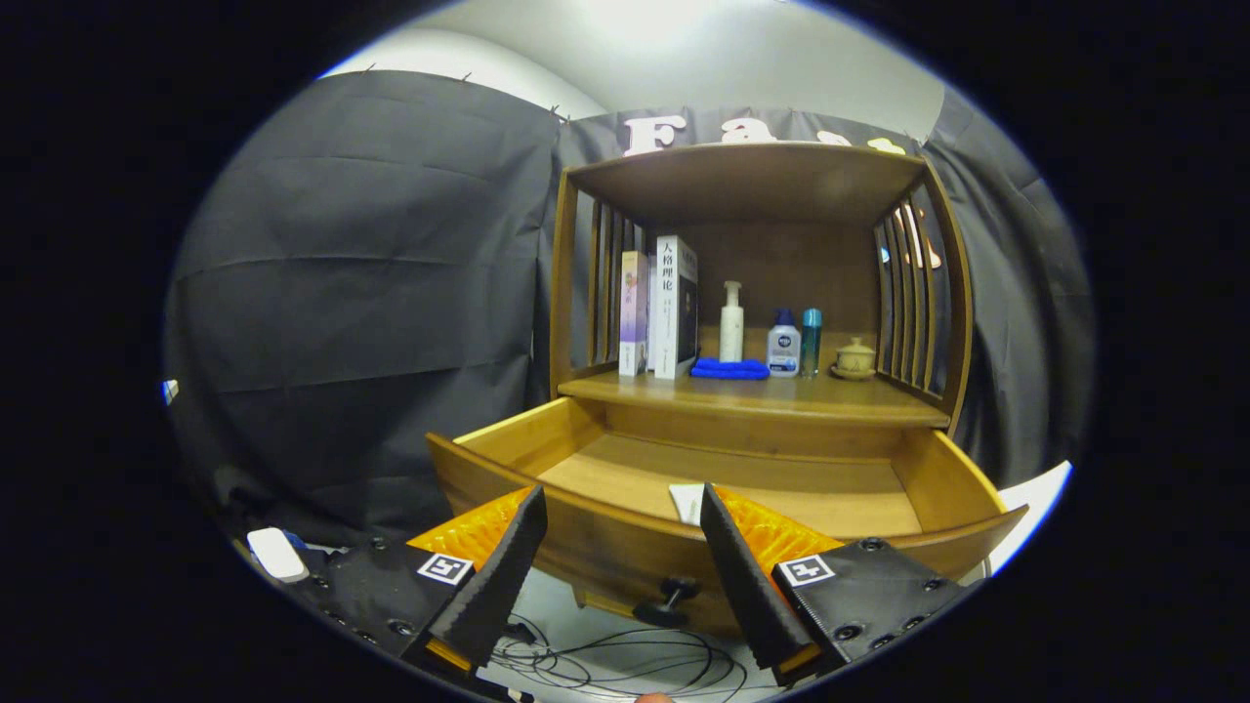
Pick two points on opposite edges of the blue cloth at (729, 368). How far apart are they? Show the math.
Physical span ≈ 13.2 cm
Endpoints: (692, 367), (769, 371)
Apparent span = √((769 - 692)² + (371 - 367)²) = 77 px
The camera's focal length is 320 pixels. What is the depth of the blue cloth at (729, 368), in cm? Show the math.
Depth = focal length × physical span / apparent span = 320 × 13.2 / 77 = 54.9 cm
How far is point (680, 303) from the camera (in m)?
0.519
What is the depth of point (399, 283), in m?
0.680
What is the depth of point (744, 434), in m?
0.441
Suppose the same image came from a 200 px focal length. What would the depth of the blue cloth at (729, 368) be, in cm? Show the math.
Depth = focal length × physical span / apparent span = 200 × 13.2 / 77 = 34.3 cm
